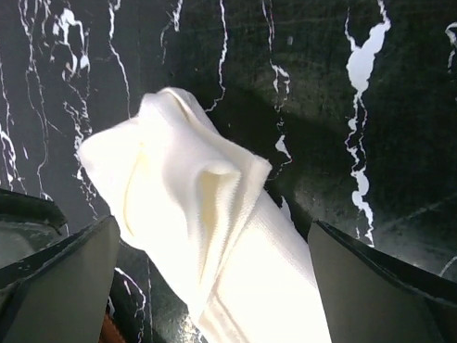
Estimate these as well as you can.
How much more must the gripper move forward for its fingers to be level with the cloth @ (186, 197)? 1.2 cm.
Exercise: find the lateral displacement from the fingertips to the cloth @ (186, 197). 1.0 cm to the left.
